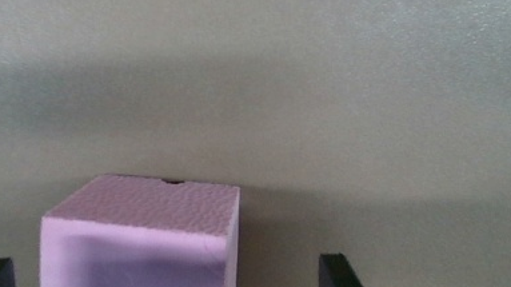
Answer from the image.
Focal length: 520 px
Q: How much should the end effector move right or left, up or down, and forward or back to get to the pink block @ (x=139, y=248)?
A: left 0.3 inches, up 0.4 inches and back 0.4 inches
